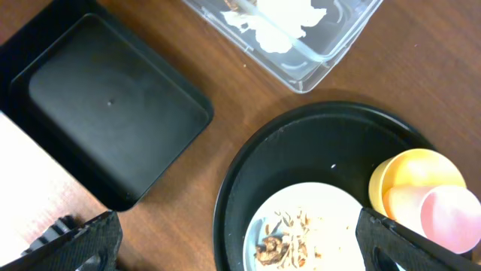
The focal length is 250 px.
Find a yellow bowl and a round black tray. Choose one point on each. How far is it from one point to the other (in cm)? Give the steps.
Yellow bowl: at (418, 168), depth ≈ 34.0 cm
Round black tray: at (326, 142), depth ≈ 36.5 cm
Offset across the image ≈ 12.6 cm
Depth offset = 36.5 - 34.0 = 2.5 cm
Straight-line distance = √(offset across the image² + depth offset²) = √(12.6² + 2.5²) = 12.8 cm
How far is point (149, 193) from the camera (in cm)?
34.1
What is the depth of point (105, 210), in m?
0.332
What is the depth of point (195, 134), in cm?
35.2
